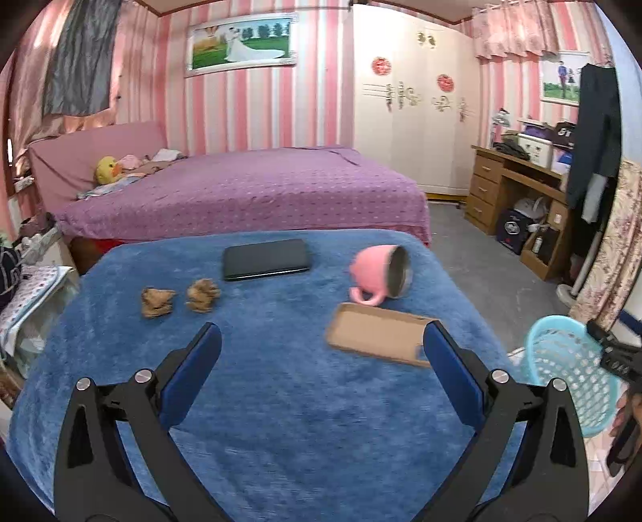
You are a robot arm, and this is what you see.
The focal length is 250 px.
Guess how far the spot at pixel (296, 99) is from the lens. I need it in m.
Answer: 2.46 meters.
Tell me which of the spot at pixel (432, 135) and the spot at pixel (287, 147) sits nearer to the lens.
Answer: The spot at pixel (432, 135).
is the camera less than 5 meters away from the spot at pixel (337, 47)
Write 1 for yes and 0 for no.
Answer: 1
